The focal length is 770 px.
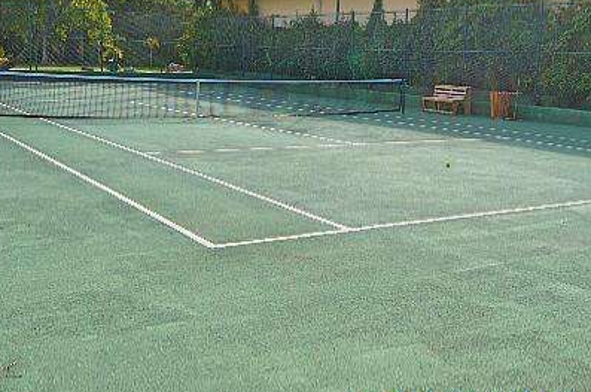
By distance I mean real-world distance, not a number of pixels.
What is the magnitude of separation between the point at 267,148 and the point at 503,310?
8.09 metres

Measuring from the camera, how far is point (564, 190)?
8.92 metres

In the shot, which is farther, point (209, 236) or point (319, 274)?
point (209, 236)

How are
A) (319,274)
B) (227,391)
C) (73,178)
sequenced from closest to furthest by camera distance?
(227,391), (319,274), (73,178)

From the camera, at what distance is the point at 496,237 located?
6.35 meters

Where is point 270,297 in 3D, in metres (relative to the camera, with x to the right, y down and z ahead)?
(-0.15, 0.61, 4.72)

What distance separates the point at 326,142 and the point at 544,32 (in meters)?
10.4

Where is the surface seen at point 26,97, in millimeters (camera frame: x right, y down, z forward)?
(-7504, -2751, 22103)

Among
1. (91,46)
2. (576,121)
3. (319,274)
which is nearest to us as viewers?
(319,274)

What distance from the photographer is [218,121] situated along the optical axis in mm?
16685

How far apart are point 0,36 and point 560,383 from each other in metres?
35.8

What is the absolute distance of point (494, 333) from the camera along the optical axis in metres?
4.12

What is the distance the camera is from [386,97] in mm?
23597

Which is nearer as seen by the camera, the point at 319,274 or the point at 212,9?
the point at 319,274

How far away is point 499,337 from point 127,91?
77.4 feet

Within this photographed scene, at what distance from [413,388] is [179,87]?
27072mm

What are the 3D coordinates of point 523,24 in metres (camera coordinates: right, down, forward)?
(6.49, -4.88, 21.64)

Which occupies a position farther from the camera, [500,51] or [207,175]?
[500,51]

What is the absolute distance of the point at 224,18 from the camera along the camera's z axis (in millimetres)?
34896

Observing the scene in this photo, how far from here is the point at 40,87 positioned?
27.5m

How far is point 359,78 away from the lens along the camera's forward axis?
87.7ft

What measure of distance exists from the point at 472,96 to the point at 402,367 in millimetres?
19395

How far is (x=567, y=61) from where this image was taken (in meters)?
19.9
